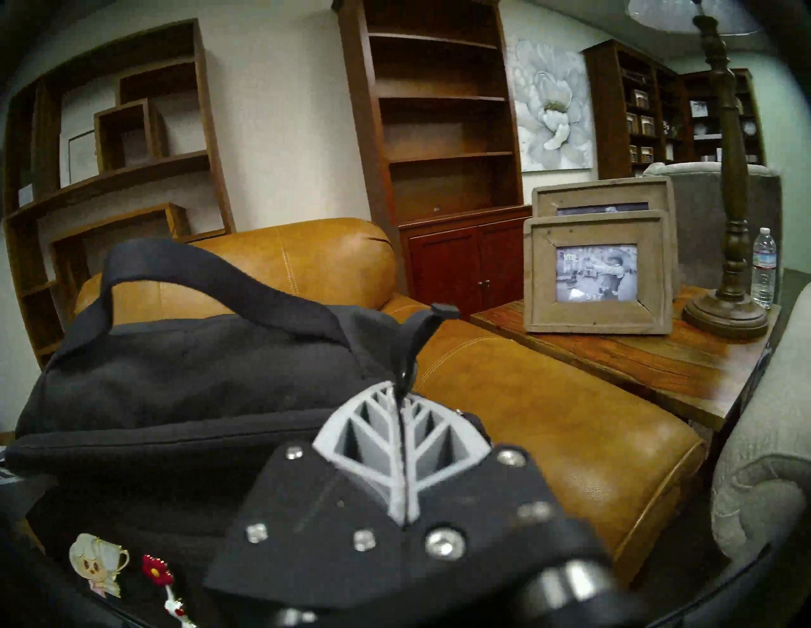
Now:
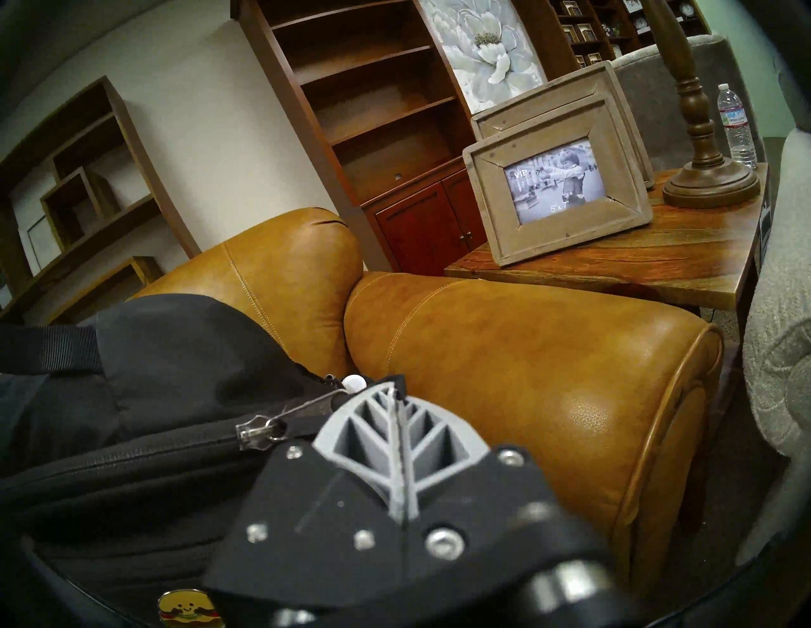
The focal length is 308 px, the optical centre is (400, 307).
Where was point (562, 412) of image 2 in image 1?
[578, 481]
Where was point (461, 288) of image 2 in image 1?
[499, 346]
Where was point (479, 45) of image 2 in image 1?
[547, 110]
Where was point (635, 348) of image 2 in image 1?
[644, 444]
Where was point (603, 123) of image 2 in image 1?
[653, 238]
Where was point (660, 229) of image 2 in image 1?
[674, 342]
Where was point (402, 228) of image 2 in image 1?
[430, 258]
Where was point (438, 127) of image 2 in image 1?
[487, 174]
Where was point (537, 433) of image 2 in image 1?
[556, 493]
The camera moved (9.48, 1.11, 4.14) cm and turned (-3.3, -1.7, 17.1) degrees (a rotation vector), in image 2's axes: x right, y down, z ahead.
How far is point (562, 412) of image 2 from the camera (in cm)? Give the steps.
Match in image 1: (578, 481)
Lens distortion: too large to triangulate
Estimated depth ≈ 22.6 cm
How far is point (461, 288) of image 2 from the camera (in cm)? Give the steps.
Match in image 1: (499, 346)
Lens distortion: small
Corrected for the turn = (499, 346) rotated by (3.3, 1.7, -17.1) degrees = (513, 296)
Disparity in x = 513 - 461 = 52 px
Pixels from centre = 513 - 400 = 113 px
Depth = (focal length * move right - pixels from centre * move ahead) / disparity = (308 * 9.48 - 113 * 4.14) / 52 = (2919.84 - 467.82) / 52 = 2452.02 / 52 = 47.2 cm
